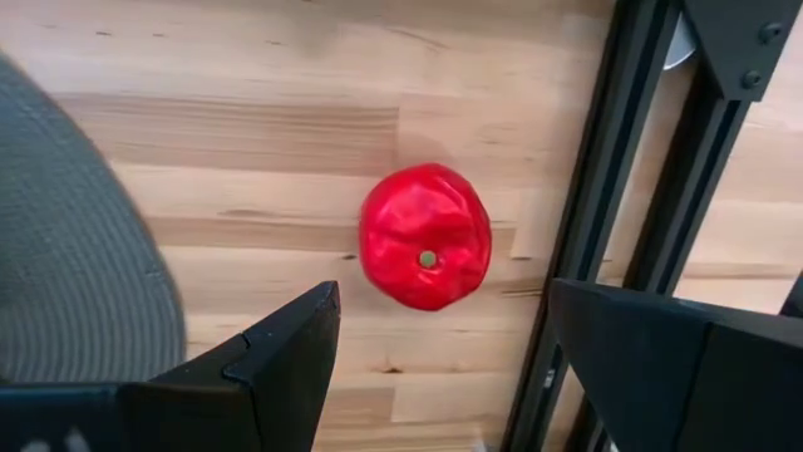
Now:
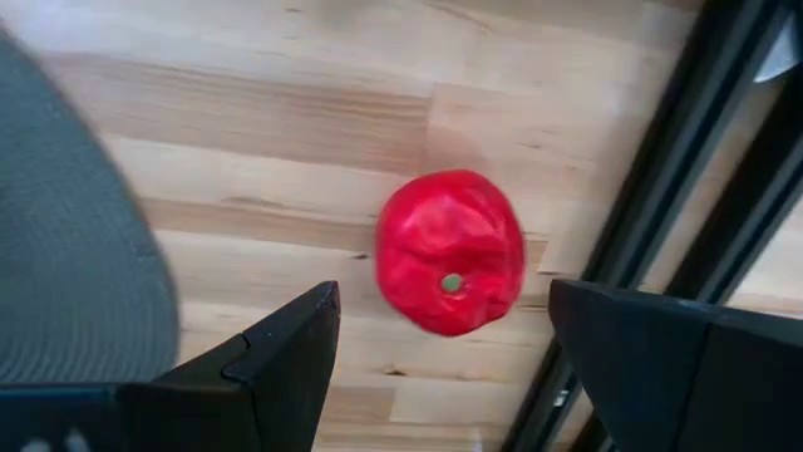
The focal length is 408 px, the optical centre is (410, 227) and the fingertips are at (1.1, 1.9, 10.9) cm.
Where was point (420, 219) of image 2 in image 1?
[395, 205]
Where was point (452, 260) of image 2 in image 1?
[426, 238]
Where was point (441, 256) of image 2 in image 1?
[416, 235]
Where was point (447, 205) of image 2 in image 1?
[417, 191]
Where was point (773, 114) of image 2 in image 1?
[690, 95]
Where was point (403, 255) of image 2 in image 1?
[382, 237]
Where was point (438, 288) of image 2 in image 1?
[417, 264]
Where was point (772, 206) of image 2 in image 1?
[702, 174]
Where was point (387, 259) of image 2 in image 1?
[368, 243]
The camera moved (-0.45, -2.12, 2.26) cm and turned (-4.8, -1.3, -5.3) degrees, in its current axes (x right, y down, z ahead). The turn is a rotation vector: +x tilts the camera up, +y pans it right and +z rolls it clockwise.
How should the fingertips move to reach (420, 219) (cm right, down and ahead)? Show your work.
In image 1: (395, 205)
Lens distortion: small
Corrected for the turn = (395, 205) rotated by (4.8, 1.3, 5.3) degrees = (408, 170)
Parallax in y = 170 - 219 = -49 px
Pixels from centre = 170 - 227 = -57 px
Depth = (focal length * move down - pixels from centre * move ahead) / parallax = (408 * (-2.12) - (-57) * 2.26) / (-49) = (-864.96 - (-128.82)) / (-49) = -736.14 / (-49) = 15.0 cm
Right of the camera = (x - centre x) * depth / focal length = (420 - 410) * 15.0 / 408 = 0.4 cm
Down from the camera = (y - centre y) * depth / focal length = (219 - 227) * 15.0 / 408 = -0.3 cm
From the fingertips = (right, down, depth) - fingertips = (0.4, -0.3, 15.0) - (1.1, 1.9, 10.9) = (-0.7, -2.2, 4.1) cm
Between the fingers? no
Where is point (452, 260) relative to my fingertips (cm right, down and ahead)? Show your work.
In image 1: (426, 238)
Lens distortion: small
Corrected for the turn = (426, 238) rotated by (4.8, 1.3, 5.3) degrees = (436, 206)
Parallax in y = 206 - 260 = -54 px
Pixels from centre = 206 - 227 = -21 px
Depth = (focal length * move down - pixels from centre * move ahead) / parallax = (408 * (-2.12) - (-21) * 2.26) / (-54) = (-864.96 - (-47.46)) / (-54) = -817.5 / (-54) = 15.1 cm
Right of the camera = (x - centre x) * depth / focal length = (452 - 410) * 15.1 / 408 = 1.6 cm
Down from the camera = (y - centre y) * depth / focal length = (260 - 227) * 15.1 / 408 = 1.2 cm
From the fingertips = (right, down, depth) - fingertips = (1.6, 1.2, 15.1) - (1.1, 1.9, 10.9) = (0.5, -0.7, 4.2) cm
Between the fingers? no
